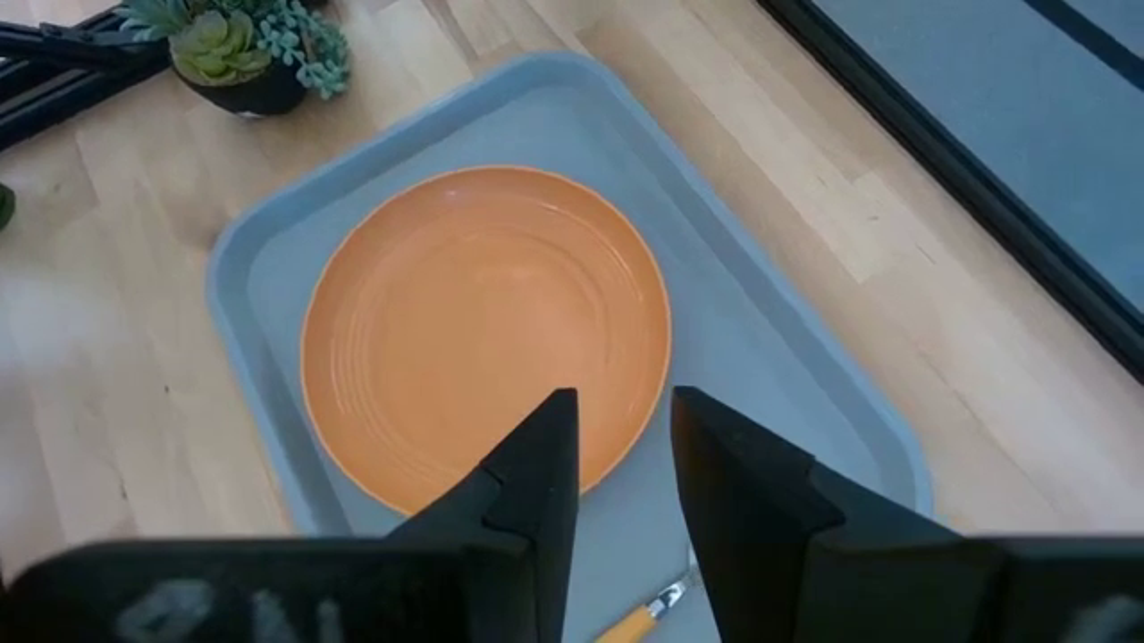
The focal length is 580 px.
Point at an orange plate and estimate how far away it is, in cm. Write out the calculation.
Position in the image: (490, 300)
Endpoints: (303, 358), (668, 312)
Size in pixels = √((668 − 303)² + (358 − 312)²) = 368 px
Actual size ≈ 24.8 cm
Distance = focal length × actual size / size in pixels = 580 × 24.8 / 368 = 39.1 cm
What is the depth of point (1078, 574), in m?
0.03
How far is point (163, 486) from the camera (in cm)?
40.8
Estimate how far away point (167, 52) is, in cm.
52.4
